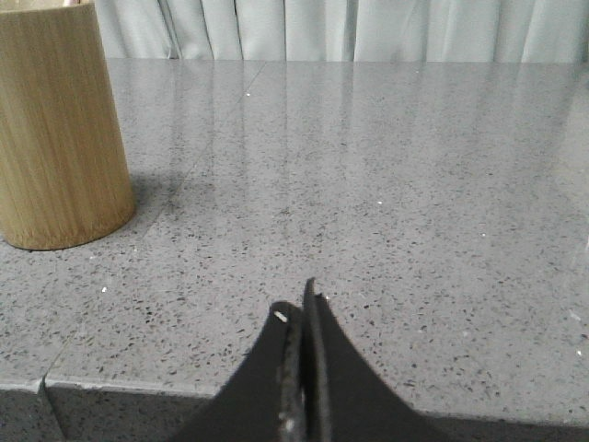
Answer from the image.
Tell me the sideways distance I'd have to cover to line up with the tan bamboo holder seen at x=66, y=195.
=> 13.1 centimeters to the left.
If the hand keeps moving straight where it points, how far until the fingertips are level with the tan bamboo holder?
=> 14.5 centimeters.
